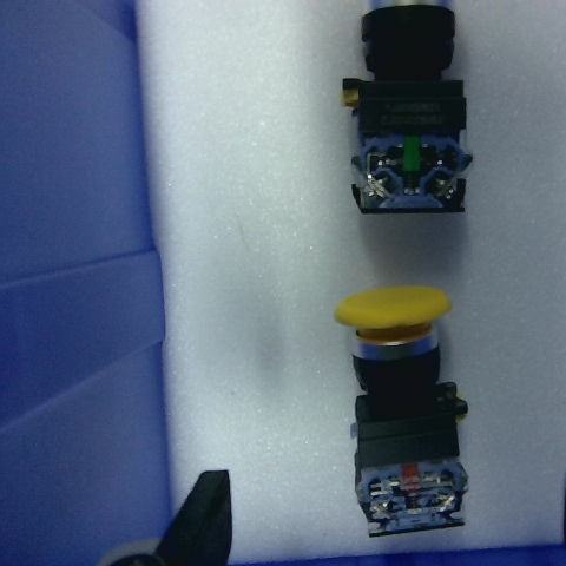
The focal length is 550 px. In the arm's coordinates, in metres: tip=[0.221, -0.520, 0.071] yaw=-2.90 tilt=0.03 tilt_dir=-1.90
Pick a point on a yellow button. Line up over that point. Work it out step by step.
Yellow button: at (395, 310)
Where the gripper would land: (397, 454)
Gap right in the picture ~ 0.001 m
Gap up in the picture ~ 0.047 m
Picture right, in the arm's axes = (cos(yaw), sin(yaw)) = (cos(-2.90), sin(-2.90)) = (-0.971, -0.239)
Picture up, in the arm's axes = (-sin(yaw), cos(yaw)) = (0.239, -0.971)
Move = gap right * picture right + gap up * picture up = 0.001 * (-0.971, -0.239) + 0.047 * (0.239, -0.971) = (0.010, -0.046) m
Goal = tip + move = (0.221, -0.520) + (0.010, -0.046) = (0.231, -0.566) m
Distance to move = sqrt(0.010**2 + (-0.046)**2) = 0.047 m
Lined up before the move (within 0.02 m)? 0.047 >= 0.02, so no
